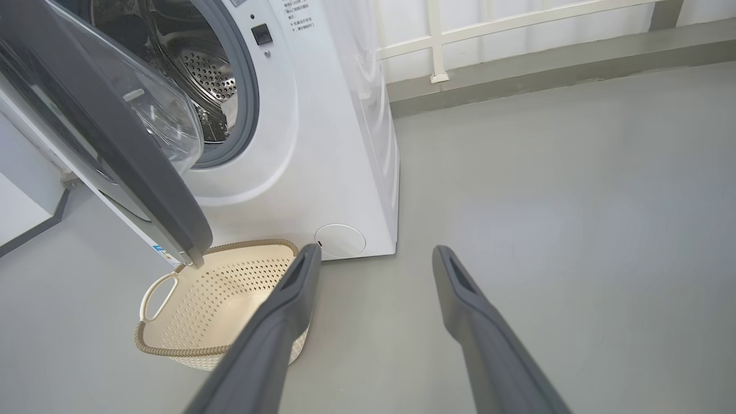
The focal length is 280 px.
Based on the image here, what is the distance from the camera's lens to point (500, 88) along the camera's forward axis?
0.94 m

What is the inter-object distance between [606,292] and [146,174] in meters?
0.58

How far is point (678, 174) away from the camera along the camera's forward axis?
0.52 metres

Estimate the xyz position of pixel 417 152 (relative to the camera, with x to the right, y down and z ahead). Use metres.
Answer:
(0.154, -0.165, 0.852)

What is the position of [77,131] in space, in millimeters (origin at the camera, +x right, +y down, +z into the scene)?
(-201, -53, 187)

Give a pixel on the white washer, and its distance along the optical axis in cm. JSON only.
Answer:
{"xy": [345, 144], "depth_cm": 41.0}

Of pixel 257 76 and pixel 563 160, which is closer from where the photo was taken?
pixel 257 76

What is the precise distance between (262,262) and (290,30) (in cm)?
41.5

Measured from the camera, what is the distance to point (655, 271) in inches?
15.77

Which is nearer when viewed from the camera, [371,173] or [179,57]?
[371,173]

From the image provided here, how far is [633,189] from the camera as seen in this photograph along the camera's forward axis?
1.716 feet

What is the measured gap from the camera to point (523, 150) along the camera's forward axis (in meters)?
0.72

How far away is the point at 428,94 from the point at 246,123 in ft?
2.42

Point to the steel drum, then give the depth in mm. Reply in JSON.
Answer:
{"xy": [202, 75], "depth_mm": 654}

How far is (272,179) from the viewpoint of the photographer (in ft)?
1.57

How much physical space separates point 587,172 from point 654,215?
15.4 cm

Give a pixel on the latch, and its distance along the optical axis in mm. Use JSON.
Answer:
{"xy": [261, 34], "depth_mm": 348}

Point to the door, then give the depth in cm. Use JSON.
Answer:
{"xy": [115, 144], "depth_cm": 20.1}

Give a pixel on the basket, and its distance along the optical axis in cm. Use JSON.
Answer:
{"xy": [230, 287], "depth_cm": 60.1}

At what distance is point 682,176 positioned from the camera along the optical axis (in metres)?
0.51

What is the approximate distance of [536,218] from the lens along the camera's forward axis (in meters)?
0.54

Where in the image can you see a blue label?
(164, 252)

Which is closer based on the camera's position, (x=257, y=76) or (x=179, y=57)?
(x=257, y=76)
